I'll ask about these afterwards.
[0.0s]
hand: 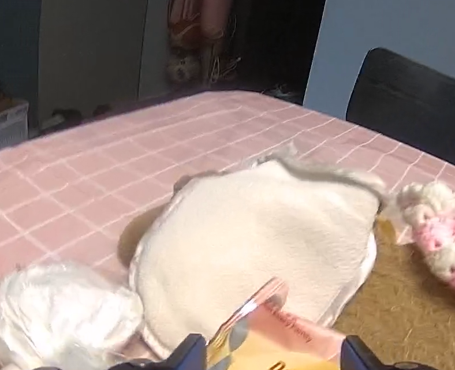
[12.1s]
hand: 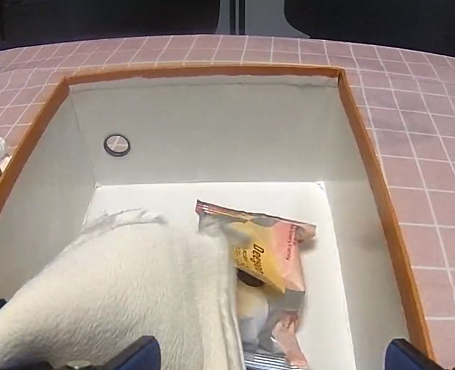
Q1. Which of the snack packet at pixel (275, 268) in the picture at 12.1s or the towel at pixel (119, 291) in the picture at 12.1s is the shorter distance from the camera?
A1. the towel

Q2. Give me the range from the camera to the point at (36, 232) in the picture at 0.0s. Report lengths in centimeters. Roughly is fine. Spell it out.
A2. thirty-two centimetres

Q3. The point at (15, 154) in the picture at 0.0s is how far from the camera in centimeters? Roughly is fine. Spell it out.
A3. forty-four centimetres

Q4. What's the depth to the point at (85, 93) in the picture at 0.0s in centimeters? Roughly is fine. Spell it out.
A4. two hundred forty-eight centimetres

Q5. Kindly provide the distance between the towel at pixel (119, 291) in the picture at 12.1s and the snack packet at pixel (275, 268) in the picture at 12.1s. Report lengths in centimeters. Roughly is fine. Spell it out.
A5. twelve centimetres

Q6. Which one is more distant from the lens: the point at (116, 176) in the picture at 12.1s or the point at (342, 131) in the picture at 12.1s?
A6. the point at (116, 176) in the picture at 12.1s

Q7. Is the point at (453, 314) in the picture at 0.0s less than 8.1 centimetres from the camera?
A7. no

